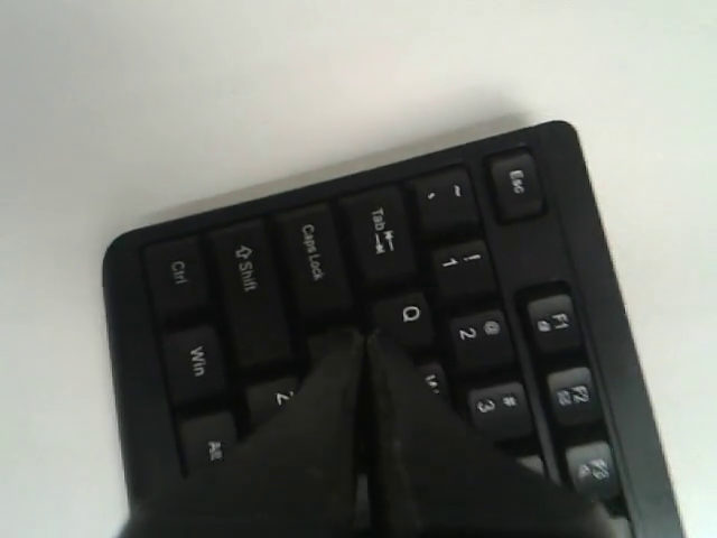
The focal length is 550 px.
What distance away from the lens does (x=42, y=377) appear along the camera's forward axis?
0.560ft

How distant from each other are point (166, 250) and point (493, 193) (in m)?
0.09

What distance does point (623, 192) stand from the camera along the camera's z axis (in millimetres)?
167

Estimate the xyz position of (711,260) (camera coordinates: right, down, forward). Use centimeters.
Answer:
(10.4, 0.4, 16.4)

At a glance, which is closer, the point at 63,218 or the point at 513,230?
the point at 513,230

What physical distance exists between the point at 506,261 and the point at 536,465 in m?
0.05

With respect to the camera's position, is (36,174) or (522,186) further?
(36,174)

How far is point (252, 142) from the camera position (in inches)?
6.86

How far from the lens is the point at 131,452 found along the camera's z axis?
154 millimetres

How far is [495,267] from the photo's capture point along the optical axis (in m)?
0.15

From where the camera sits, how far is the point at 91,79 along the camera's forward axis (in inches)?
7.03

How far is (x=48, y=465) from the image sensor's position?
6.63 inches

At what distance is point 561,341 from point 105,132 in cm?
15.0

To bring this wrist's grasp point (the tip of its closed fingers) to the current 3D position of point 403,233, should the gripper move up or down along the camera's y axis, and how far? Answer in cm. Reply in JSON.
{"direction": "up", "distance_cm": 3.7}

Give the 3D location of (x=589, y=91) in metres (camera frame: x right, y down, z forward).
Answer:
(0.071, -0.047, 0.170)

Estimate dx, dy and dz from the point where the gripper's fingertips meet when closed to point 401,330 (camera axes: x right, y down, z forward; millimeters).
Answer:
(10, -11, 27)

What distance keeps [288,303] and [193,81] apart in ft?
0.26

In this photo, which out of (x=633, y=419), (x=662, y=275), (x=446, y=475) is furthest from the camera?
(x=662, y=275)

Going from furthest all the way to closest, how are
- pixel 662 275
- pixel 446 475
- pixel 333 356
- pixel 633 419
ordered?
pixel 662 275 → pixel 633 419 → pixel 333 356 → pixel 446 475

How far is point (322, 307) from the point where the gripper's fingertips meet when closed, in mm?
35

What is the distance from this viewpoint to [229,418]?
0.490ft

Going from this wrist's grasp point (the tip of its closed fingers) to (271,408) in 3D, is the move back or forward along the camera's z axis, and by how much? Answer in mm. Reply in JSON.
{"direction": "forward", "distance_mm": 28}

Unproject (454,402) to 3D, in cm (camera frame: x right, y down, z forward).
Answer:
(2.5, 4.1, 14.5)

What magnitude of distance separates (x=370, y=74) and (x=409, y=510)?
0.14 meters

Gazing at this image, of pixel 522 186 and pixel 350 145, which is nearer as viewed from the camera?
pixel 522 186

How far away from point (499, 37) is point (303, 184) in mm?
76

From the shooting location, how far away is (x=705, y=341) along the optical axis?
0.16 metres
